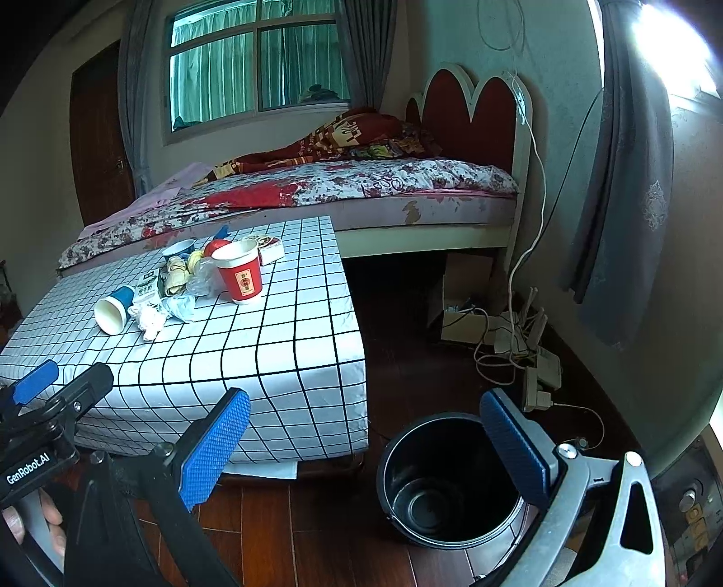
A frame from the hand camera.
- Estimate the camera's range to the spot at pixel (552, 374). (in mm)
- 715 millimeters
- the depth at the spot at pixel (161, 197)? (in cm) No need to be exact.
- 94 centimeters
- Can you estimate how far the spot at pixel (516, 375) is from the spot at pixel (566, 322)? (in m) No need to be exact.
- 0.26 meters
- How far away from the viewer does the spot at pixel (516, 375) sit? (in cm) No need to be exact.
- 76 centimeters
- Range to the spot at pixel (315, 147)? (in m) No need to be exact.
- 1.42 meters
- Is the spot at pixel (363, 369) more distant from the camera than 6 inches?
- Yes
